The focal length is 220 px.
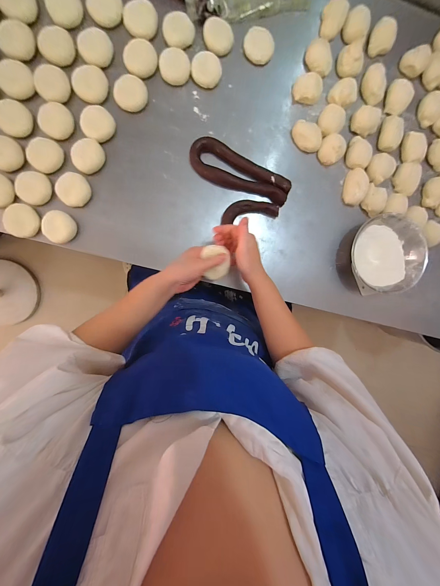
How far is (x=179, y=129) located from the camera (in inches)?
20.00

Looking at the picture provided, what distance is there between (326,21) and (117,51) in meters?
0.489

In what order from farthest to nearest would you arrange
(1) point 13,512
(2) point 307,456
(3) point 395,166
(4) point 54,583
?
1. (3) point 395,166
2. (2) point 307,456
3. (1) point 13,512
4. (4) point 54,583

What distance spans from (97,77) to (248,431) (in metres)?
0.716

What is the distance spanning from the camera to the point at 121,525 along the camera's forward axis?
138 mm

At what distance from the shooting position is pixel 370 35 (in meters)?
0.535

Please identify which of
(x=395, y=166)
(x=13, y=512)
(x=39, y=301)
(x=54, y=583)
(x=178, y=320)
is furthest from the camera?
(x=39, y=301)

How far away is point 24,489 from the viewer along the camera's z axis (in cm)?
14.9

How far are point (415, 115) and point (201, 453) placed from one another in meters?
0.872

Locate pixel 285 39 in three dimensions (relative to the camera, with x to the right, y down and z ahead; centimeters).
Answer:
(15.3, -59.5, 52.2)

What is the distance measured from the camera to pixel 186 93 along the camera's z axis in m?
0.508

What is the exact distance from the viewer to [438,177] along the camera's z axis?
563mm

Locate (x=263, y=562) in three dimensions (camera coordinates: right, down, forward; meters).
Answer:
(0.028, 0.170, 0.140)

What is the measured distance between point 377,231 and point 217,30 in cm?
58.8

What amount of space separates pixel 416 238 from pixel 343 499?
60.2cm

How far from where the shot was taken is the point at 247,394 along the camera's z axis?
0.239 metres

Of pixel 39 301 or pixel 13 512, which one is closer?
pixel 13 512

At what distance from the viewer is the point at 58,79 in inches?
18.26

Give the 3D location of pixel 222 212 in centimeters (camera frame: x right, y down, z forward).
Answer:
(0.5, -19.4, 53.7)

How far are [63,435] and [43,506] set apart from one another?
0.148 ft

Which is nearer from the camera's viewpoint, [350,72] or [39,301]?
[350,72]

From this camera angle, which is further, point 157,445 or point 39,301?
point 39,301

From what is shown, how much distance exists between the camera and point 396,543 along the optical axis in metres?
0.164
